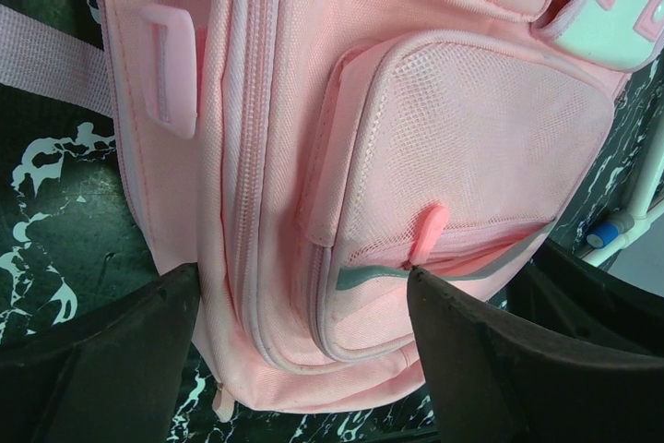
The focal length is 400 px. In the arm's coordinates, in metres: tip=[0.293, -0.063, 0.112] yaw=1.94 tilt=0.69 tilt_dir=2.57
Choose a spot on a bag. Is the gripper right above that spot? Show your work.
Bag: at (379, 129)
Where the gripper would land: (301, 272)
Gap right in the picture ≈ 0.026 m
Gap up in the picture ≈ 0.051 m
Picture right, in the arm's axes = (cos(yaw), sin(yaw)) = (cos(1.94), sin(1.94)) = (-0.361, 0.933)
Picture up, in the arm's axes = (-sin(yaw), cos(yaw)) = (-0.933, -0.361)
Move = gap right × picture right + gap up × picture up = 0.026 × (-0.361, 0.933) + 0.051 × (-0.933, -0.361) = (-0.057, 0.006) m
Target = tip + move = (0.293, -0.063) + (-0.057, 0.006) = (0.236, -0.057) m
Length of the move = √((-0.057)² + 0.006²) = 0.057 m
Lined up (within 0.02 m)? 0.057 ≥ 0.02, so no
